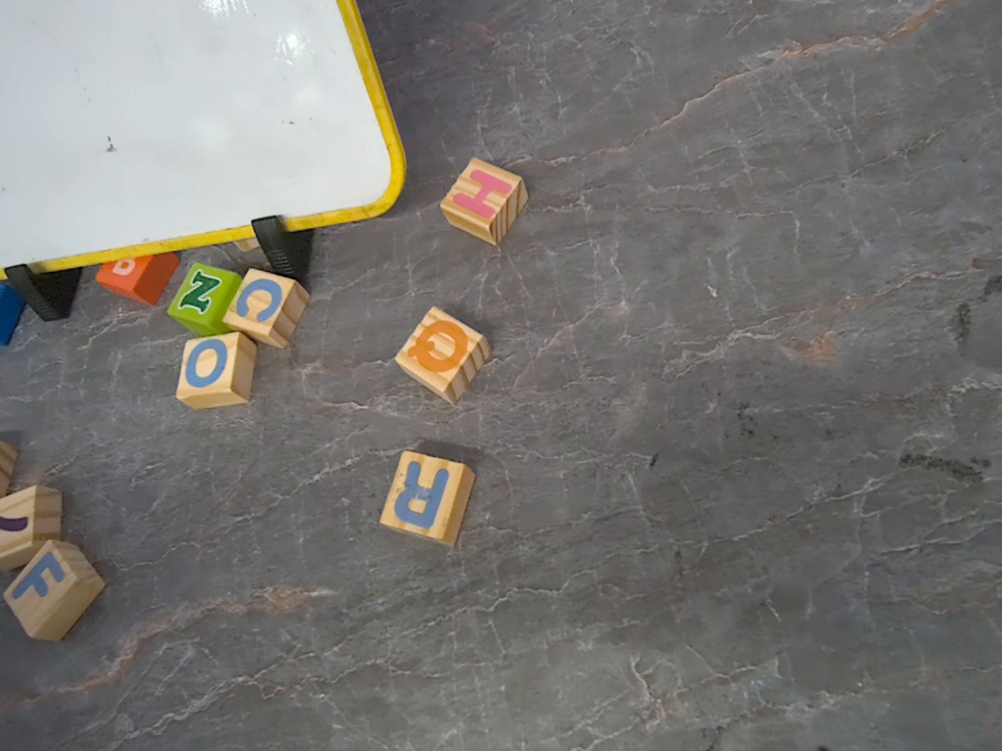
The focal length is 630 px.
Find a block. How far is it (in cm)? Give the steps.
Position in the image: (58, 582)
Opposite edges: (24, 567), (80, 614)
Size in the image = sqrt((80 - 24)^2 + (614 - 567)^2) = 73 px
Actual size ≈ 3.2 cm
Depth = focal length * actual size / size in the image = 630 * 3.2 / 73 = 27.6 cm
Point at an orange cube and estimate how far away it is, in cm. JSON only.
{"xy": [139, 278], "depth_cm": 32.8}
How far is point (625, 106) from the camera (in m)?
0.315
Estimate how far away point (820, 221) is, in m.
0.271
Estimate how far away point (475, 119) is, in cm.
33.3
